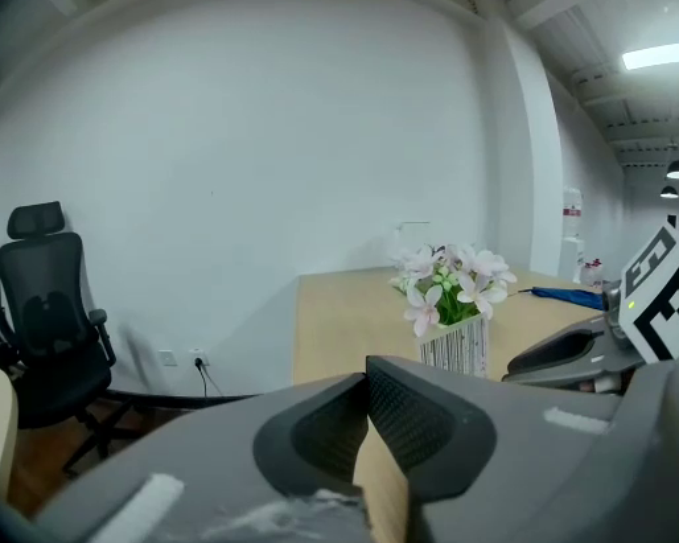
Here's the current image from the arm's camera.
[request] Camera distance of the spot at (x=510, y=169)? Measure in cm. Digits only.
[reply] 89.1
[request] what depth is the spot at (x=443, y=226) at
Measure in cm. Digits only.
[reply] 96.9
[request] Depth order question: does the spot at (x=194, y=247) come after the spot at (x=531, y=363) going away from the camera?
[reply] yep
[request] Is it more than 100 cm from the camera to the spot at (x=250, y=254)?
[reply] nope
